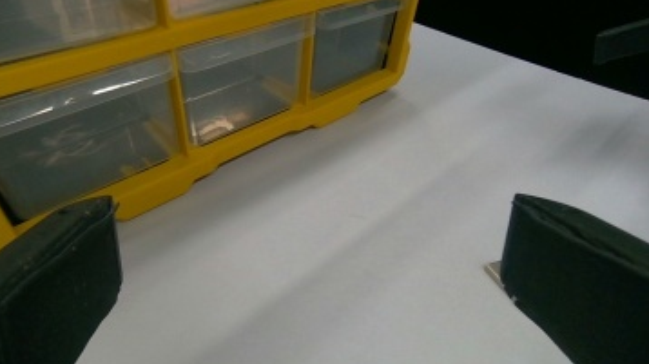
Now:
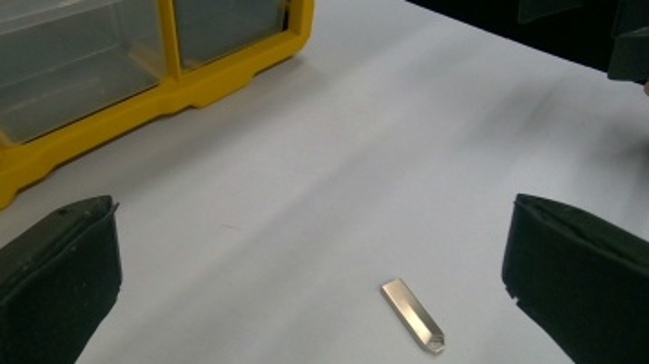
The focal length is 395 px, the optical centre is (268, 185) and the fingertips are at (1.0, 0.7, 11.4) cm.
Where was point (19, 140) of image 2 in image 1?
[199, 143]
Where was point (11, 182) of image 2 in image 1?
[191, 174]
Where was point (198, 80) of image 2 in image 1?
[320, 105]
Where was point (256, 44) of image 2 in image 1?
[361, 79]
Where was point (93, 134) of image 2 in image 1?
[245, 142]
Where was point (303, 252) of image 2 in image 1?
[418, 238]
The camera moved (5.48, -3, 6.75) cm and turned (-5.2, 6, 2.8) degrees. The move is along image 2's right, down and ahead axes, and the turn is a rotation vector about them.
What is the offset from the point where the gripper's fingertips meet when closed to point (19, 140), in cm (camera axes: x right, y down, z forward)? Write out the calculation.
In image 1: (199, 143)
Lens distortion: small
Without the rotation = (199, 143) rotated by (5.2, -6, -2.8) degrees = (151, 109)
Parallax in x = 151 - 19 = 132 px
Pixels from centre = 151 - 268 = -117 px
Depth = (focal length * move right - pixels from centre * move ahead) / parallax = (395 * 5.48 - (-117) * 6.75) / 132 = (2164.6 - (-789.75)) / 132 = 2954.35 / 132 = 22.4 cm
Right of the camera ≈ -14.3 cm
Down from the camera ≈ -2.6 cm
Offset = (right, down, depth) - fingertips = (-14.3, -2.6, 22.4) - (1.0, 0.7, 11.4) = (-15.3, -3.3, 11.0) cm
Would the fingertips close on that exact spot? no
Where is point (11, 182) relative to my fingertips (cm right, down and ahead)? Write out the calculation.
In image 1: (191, 174)
Lens distortion: small
Without the rotation = (191, 174) rotated by (5.2, -6, -2.8) degrees = (145, 142)
Parallax in x = 145 - 11 = 134 px
Pixels from centre = 145 - 268 = -123 px
Depth = (focal length * move right - pixels from centre * move ahead) / parallax = (395 * 5.48 - (-123) * 6.75) / 134 = (2164.6 - (-830.25)) / 134 = 2994.85 / 134 = 22.3 cm
Right of the camera ≈ -14.7 cm
Down from the camera ≈ -0.2 cm
Offset = (right, down, depth) - fingertips = (-14.7, -0.2, 22.3) - (1.0, 0.7, 11.4) = (-15.7, -0.9, 10.9) cm
Would the fingertips close on that exact spot? no
